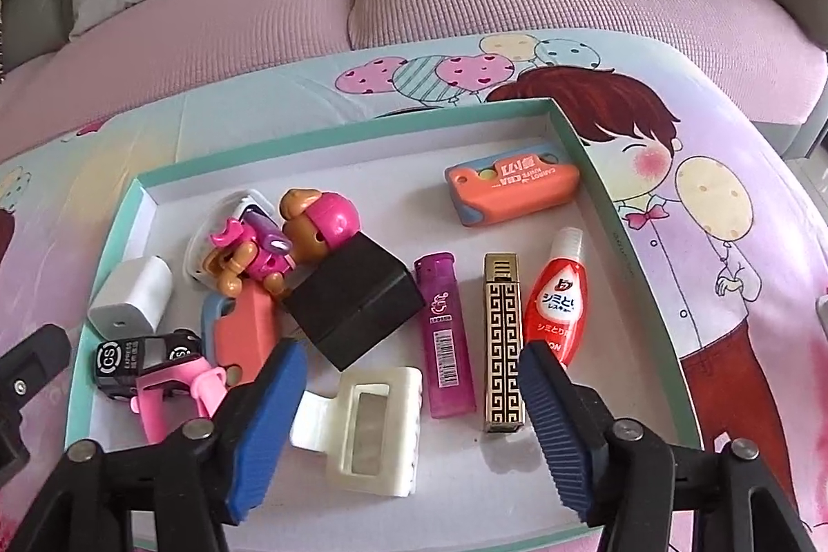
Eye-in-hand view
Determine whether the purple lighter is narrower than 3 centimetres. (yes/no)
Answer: yes
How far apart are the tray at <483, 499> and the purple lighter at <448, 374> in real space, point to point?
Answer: 5.7 centimetres
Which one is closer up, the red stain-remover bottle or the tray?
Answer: the tray
